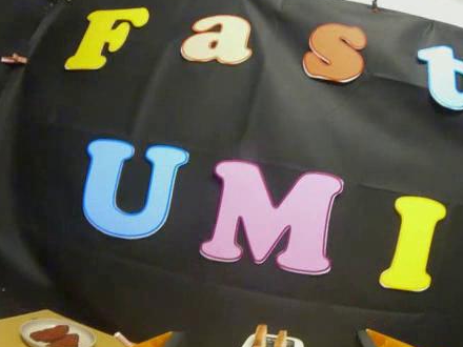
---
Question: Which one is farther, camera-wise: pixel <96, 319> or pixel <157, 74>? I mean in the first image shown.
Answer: That's pixel <157, 74>.

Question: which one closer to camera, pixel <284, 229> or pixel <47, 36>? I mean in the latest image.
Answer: Pixel <284, 229>.

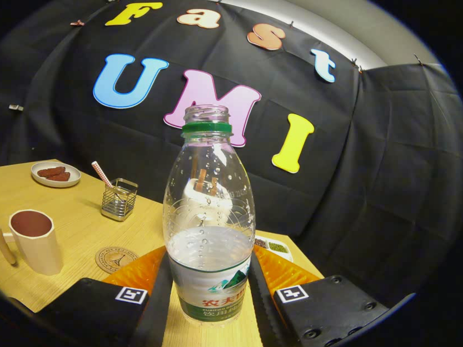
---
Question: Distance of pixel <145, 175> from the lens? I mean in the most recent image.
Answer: It's roughly 68.0 centimeters from the lens.

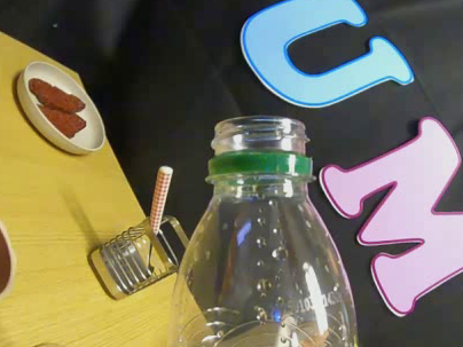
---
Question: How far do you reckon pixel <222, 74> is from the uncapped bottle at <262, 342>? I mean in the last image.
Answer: The distance is about 73.5 centimeters.

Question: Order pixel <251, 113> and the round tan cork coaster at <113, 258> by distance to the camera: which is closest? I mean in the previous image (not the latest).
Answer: Looks like the round tan cork coaster at <113, 258>.

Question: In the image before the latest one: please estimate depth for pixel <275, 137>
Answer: Maybe 76.2 centimeters.

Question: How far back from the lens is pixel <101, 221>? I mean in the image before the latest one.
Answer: The depth is 33.8 centimeters.

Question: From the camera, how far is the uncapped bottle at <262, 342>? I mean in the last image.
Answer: Estimated at 8.7 centimeters.

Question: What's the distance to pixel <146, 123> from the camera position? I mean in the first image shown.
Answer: It's about 104.1 centimeters away.

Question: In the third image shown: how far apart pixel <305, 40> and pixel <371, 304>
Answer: About 63.2 centimeters apart.

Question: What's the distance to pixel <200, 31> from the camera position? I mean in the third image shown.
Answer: 79.0 centimeters.

